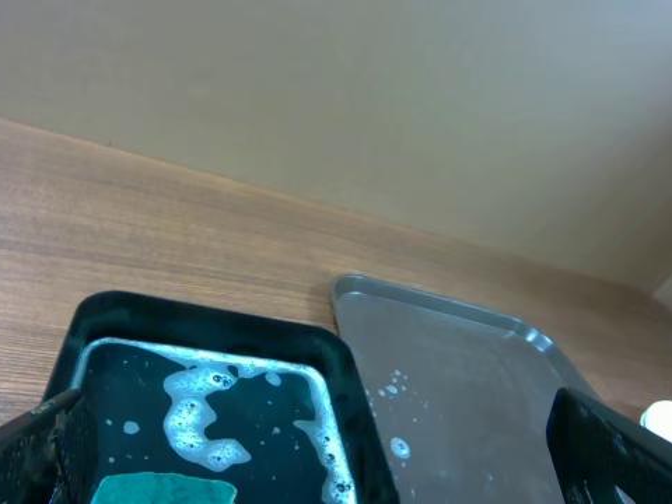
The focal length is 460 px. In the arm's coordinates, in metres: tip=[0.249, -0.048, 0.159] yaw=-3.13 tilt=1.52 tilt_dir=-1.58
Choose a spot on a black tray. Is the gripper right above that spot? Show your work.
Black tray: pixel (123, 315)
Where the gripper would land: below the picture
Offset right in the picture ~ -0.081 m
Offset up in the picture ~ 0.174 m
Picture right, in the arm's axes = (cos(yaw), sin(yaw)) = (cos(-3.13), sin(-3.13)) = (-1.000, -0.012)
Picture up, in the arm's axes = (-sin(yaw), cos(yaw)) = (0.012, -1.000)
Move = offset right * picture right + offset up * picture up = -0.081 * (-1.000, -0.012) + 0.174 * (0.012, -1.000) = (0.083, -0.173) m
Goal = tip + move = (0.249, -0.048) + (0.083, -0.173) = (0.332, -0.221) m
Length of the move = sqrt(0.083**2 + (-0.173)**2) = 0.192 m
Lined up (within 0.02 m)? 0.192 >= 0.02, so no
